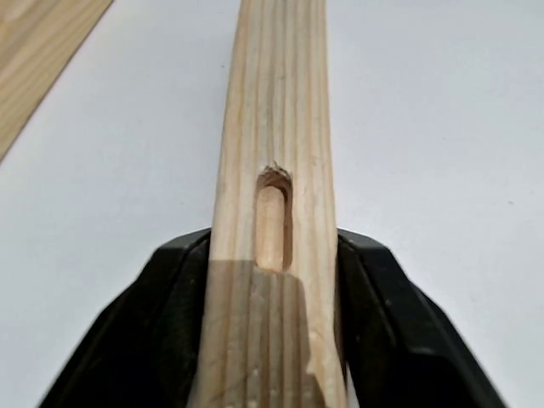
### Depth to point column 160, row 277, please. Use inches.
The depth is 2.5 in.

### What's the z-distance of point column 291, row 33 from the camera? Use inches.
Maybe 4.4 in.

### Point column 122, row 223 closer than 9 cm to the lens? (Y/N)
N

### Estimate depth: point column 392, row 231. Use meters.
About 0.106 m from the camera.

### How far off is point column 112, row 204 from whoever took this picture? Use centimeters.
Roughly 12.1 cm from the viewpoint.

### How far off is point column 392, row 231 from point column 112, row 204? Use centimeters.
That's roughly 12.5 cm.

